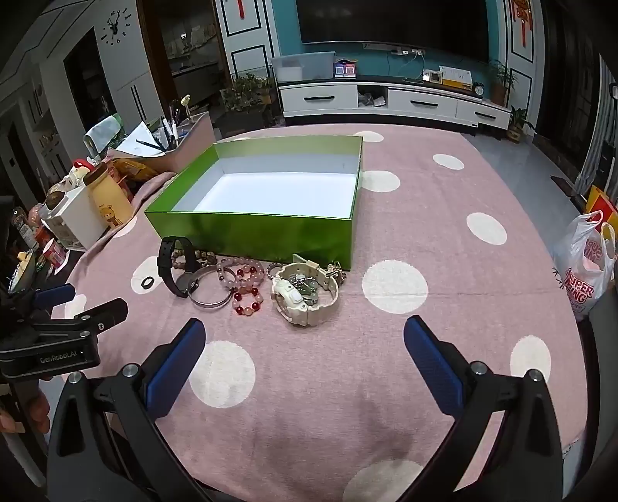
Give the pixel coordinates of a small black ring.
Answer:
(148, 283)

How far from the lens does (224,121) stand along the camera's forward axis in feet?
5.298

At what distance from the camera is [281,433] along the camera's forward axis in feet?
0.512

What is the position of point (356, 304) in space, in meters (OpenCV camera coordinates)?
(0.052, 0.054, 0.232)

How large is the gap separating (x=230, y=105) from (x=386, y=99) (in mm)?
1307

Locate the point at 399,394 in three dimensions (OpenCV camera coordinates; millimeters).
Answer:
(80, 123, 166)

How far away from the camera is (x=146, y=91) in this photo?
1752 millimetres

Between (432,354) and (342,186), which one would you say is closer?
(432,354)

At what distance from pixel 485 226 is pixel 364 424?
31.1 cm

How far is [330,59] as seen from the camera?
1334 millimetres

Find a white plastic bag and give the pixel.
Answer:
[587,263]

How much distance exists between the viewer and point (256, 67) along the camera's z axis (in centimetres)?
162.8

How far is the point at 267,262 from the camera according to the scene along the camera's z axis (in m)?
0.283

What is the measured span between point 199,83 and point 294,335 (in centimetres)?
378.6

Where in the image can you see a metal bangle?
(209, 290)

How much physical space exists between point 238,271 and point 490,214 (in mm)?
383

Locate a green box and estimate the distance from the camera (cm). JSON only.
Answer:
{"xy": [270, 236], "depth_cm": 24.6}

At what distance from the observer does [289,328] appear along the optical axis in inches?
8.81

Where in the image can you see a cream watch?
(305, 297)

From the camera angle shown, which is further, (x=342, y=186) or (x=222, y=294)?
(x=342, y=186)

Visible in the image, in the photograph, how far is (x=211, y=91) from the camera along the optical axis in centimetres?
292.0

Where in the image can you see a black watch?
[176,263]

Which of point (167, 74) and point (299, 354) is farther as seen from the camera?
point (167, 74)
